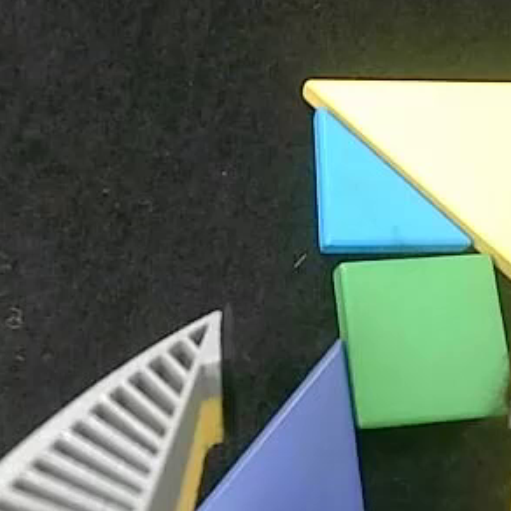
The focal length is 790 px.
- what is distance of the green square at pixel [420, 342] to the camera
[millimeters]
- Maybe 171 mm.
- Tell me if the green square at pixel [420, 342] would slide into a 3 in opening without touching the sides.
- Yes
